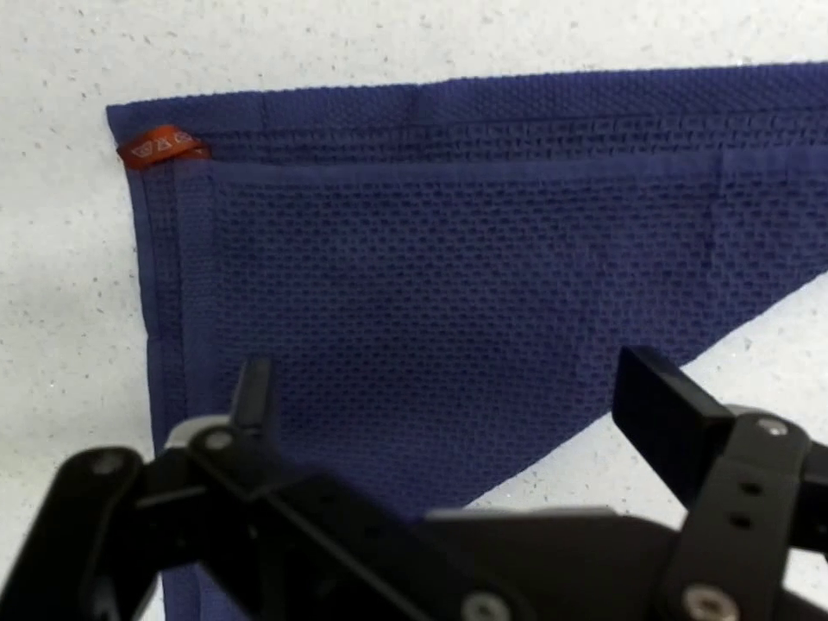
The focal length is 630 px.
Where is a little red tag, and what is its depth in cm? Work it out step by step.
Pixel: (162, 147)
Edges: (118, 154), (198, 139)
Size in the image = √((198 - 118)² + (154 - 139)²) = 81 px
Actual size ≈ 3.4 cm
Depth = focal length × actual size / size in the image = 630 × 3.4 / 81 = 26.4 cm
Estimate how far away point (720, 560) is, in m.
0.075
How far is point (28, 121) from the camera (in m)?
0.272
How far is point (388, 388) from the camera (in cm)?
29.7
